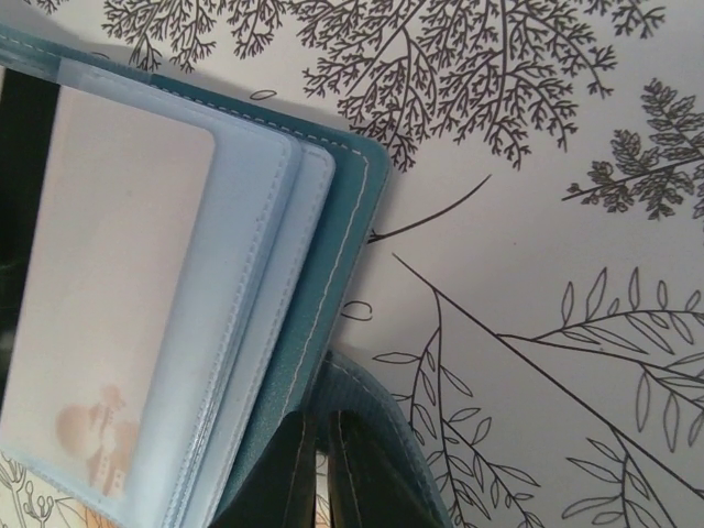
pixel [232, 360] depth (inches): 3.7
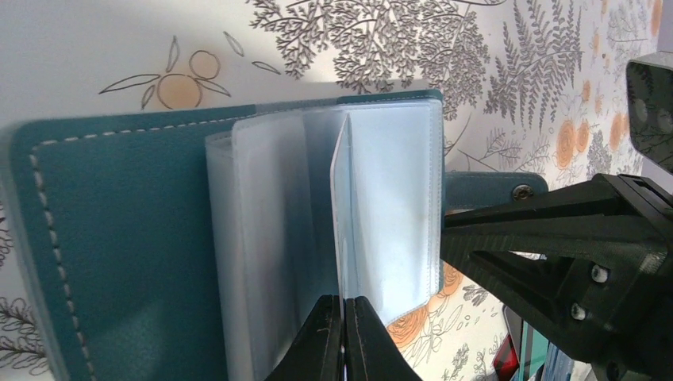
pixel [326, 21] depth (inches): 4.8
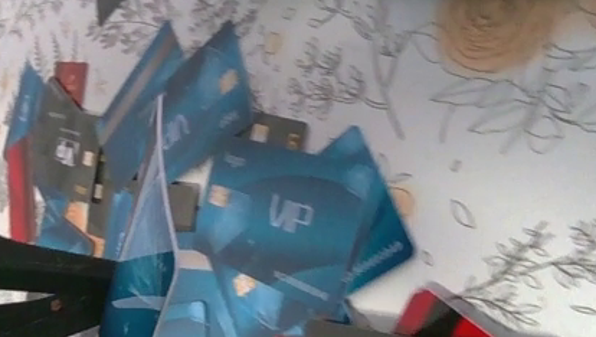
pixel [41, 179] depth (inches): 16.6
